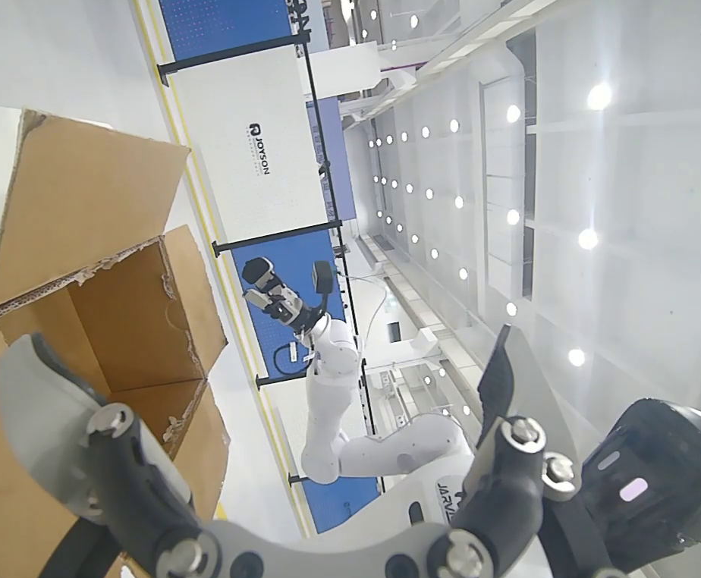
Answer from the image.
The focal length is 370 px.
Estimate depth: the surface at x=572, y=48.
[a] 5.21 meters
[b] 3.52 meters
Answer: a
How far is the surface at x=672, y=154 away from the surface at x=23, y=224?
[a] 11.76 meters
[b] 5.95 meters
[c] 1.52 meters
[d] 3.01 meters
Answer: b
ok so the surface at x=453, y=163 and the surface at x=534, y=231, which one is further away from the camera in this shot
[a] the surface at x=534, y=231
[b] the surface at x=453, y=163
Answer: b
